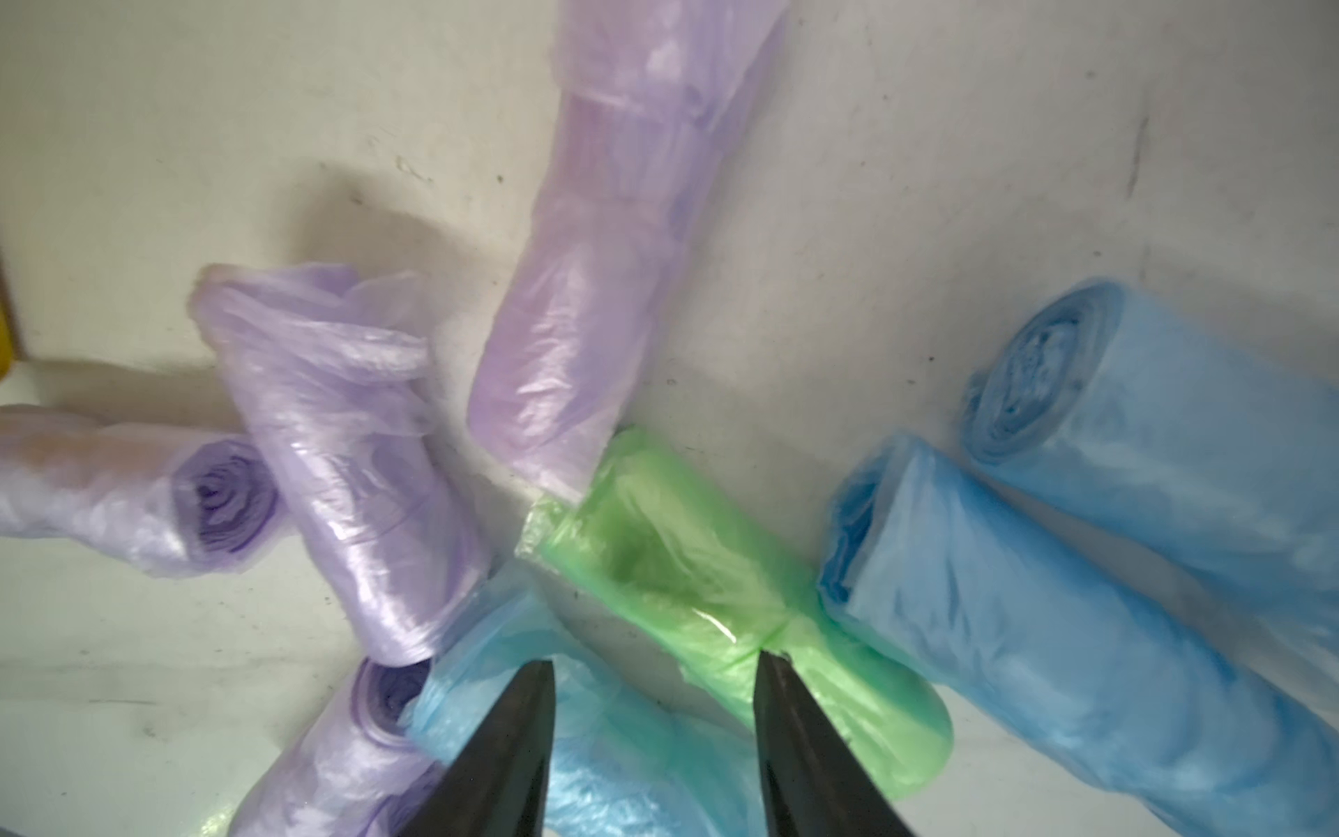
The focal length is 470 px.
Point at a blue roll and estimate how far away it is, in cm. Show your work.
Position in the image: (950, 582)
Endpoints: (1031, 745), (1137, 593)
Apparent span = sqrt((1137 - 1031)**2 + (745 - 593)**2) = 185 px
True span ~ 3.7 cm
Distance from the camera = focal length * true span / apparent span = 470 * 3.7 / 185 = 9.4 cm
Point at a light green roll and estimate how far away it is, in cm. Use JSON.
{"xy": [657, 545], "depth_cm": 11.3}
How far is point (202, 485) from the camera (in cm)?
13.4
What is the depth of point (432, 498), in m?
0.127
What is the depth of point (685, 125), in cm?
8.4
